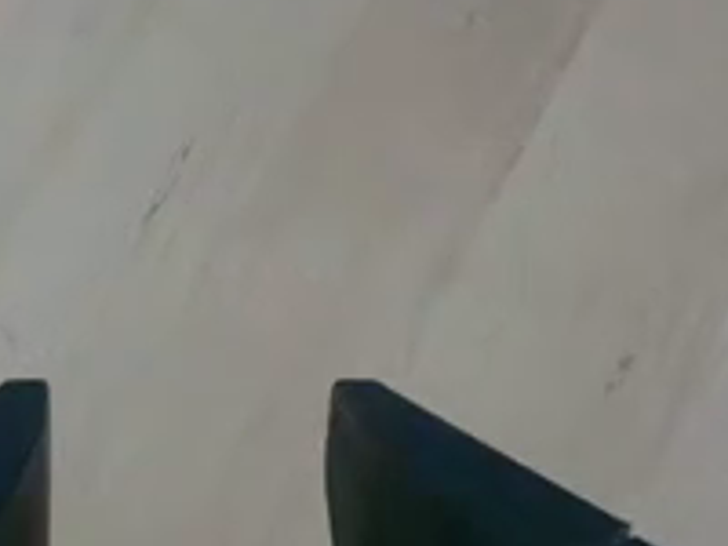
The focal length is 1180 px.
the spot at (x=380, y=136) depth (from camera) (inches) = 10
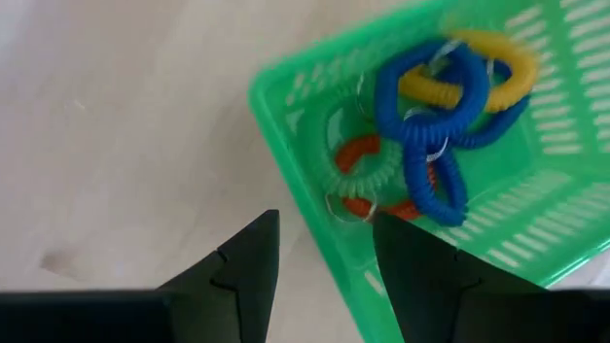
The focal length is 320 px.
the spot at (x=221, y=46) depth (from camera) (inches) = 6
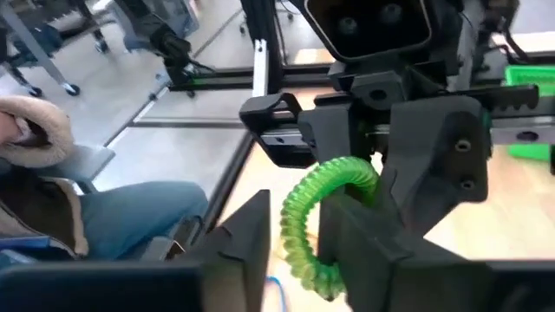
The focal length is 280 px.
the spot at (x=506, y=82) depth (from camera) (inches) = 16
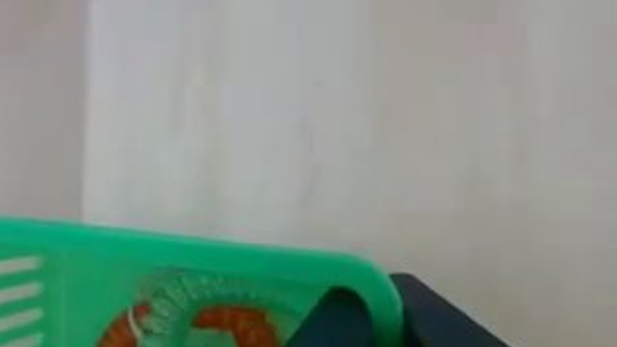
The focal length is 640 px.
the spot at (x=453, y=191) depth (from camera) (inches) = 7
